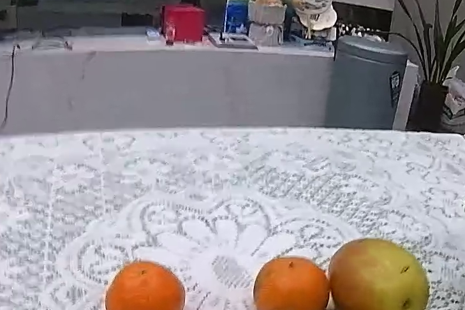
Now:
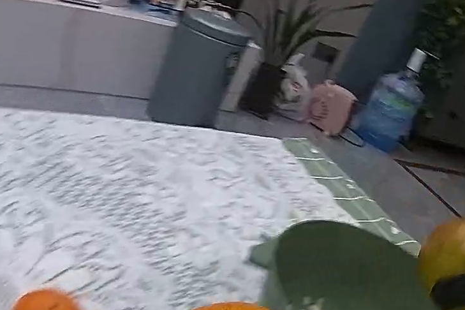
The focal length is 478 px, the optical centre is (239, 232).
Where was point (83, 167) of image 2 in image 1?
[287, 168]
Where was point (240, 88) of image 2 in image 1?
[406, 109]
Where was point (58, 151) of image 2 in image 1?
[259, 157]
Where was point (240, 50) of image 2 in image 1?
[401, 68]
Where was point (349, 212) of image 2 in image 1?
out of view
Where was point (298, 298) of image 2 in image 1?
out of view
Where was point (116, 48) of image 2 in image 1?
[280, 85]
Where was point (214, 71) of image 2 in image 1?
[379, 93]
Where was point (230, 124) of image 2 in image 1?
hidden
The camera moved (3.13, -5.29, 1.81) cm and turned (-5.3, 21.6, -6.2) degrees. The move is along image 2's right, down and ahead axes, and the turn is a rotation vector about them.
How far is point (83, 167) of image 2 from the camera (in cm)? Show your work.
Same point in image 1: (287, 168)
Lens distortion: too large to triangulate
Depth: about 46.4 cm
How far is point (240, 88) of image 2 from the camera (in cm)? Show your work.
Same point in image 1: (406, 109)
Lens distortion: too large to triangulate
Depth: about 192.5 cm
